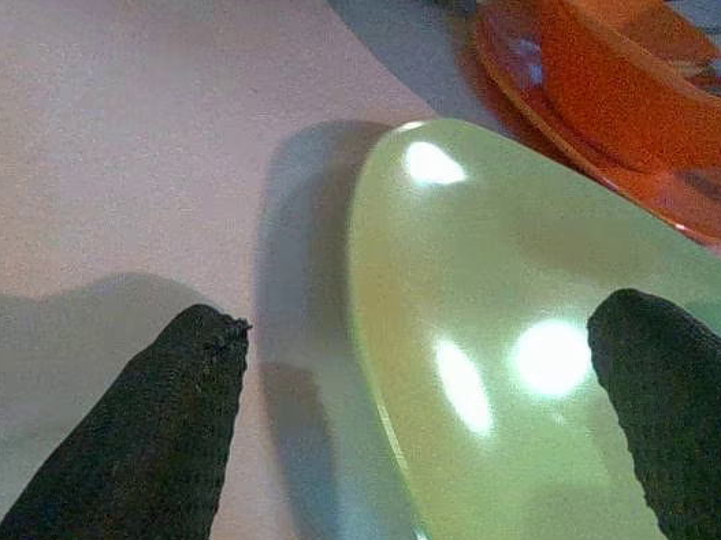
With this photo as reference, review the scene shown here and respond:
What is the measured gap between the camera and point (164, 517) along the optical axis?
66 millimetres

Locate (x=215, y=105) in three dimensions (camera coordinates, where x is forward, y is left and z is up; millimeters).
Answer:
(182, 47, 53)

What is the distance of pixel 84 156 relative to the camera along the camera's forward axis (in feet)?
0.479

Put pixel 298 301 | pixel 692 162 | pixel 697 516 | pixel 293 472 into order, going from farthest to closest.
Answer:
pixel 692 162
pixel 298 301
pixel 293 472
pixel 697 516

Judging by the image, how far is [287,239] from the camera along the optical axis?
159 mm

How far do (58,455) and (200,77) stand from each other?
6.02 inches

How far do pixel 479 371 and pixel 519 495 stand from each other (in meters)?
0.036

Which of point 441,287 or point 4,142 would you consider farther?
point 441,287

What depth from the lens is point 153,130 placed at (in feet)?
0.535

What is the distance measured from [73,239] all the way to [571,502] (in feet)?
0.458

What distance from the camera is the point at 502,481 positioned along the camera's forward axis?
137 millimetres

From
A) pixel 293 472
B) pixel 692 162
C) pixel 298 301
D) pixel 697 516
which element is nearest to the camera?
pixel 697 516

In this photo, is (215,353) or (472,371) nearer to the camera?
(215,353)

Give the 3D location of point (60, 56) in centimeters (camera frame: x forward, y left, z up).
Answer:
(16.5, 8.8, 6.3)

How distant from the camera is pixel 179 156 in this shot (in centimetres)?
16.1

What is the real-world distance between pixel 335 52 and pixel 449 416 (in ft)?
0.552

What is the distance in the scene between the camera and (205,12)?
0.705 ft

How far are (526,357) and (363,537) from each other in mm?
81

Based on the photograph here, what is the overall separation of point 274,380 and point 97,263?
0.161ft

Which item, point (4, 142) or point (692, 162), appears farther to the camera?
point (692, 162)

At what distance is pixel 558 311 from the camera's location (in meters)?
0.190

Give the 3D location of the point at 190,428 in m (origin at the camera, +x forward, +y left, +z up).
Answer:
(0.072, 0.022, -0.021)

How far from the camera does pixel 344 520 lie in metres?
0.115
